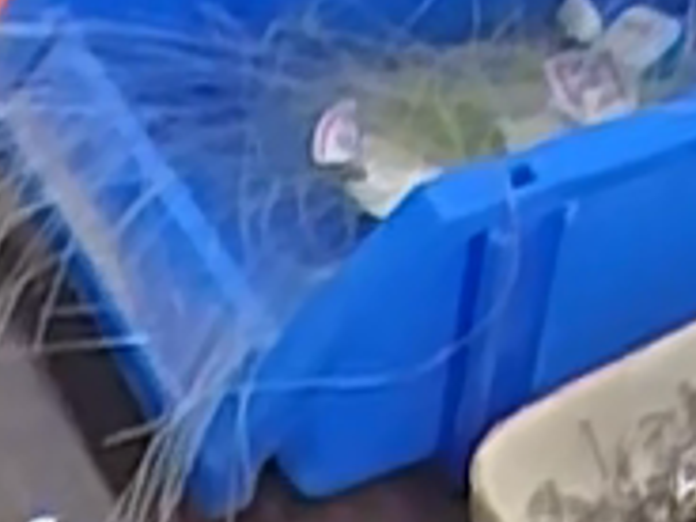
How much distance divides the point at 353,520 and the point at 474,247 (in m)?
0.072

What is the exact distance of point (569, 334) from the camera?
371mm

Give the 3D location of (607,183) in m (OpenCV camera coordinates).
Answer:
(0.043, -0.013, 0.349)

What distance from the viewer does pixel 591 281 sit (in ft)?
1.195

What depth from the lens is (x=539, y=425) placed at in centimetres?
37.2

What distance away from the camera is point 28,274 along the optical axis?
388 millimetres

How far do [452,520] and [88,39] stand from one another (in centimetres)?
11.6

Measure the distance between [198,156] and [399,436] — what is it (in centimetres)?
6.6

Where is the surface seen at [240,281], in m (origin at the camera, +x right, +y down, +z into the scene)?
(-0.019, 0.004, 0.371)

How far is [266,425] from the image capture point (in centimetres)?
35.4

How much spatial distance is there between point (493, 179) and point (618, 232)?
0.108 ft

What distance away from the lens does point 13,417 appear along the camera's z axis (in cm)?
40.1

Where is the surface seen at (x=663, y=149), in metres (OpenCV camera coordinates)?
(0.053, -0.019, 0.351)

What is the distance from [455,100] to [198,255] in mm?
84

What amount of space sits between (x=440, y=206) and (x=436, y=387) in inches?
1.64

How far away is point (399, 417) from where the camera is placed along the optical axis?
1.208 feet

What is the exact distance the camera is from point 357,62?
1.408 feet

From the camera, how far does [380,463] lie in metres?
0.392
